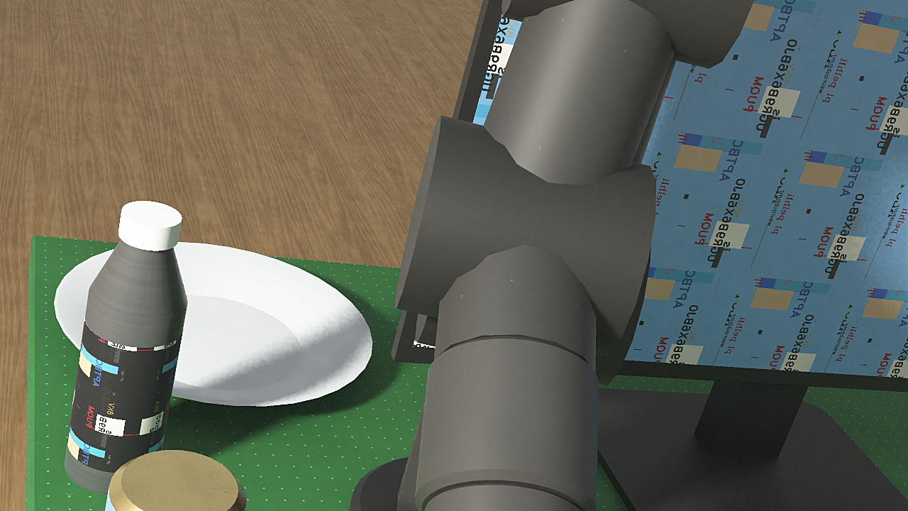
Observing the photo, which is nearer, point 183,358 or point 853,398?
point 183,358

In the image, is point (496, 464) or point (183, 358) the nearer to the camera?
point (496, 464)

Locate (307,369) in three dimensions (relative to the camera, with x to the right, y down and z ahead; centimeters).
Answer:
(-9.7, 7.5, 83.3)

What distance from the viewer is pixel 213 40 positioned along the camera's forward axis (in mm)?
3738

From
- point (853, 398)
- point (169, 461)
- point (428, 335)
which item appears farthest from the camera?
point (853, 398)

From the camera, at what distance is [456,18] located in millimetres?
4661

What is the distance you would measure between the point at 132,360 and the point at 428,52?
3.60m

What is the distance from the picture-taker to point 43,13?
357.8cm

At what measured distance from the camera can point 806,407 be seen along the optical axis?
953 mm

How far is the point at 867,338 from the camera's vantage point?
83.1 cm

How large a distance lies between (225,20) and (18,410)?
88.56 inches

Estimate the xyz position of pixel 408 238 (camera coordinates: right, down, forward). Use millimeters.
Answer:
(-21, -8, 578)

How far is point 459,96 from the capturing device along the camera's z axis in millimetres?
670

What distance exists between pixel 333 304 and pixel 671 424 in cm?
25.2

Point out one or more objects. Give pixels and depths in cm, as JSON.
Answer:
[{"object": "plate", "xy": [246, 328], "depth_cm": 86.7}]

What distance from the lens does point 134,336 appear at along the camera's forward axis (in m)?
0.64

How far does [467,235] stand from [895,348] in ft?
1.45

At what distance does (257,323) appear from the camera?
0.88 metres
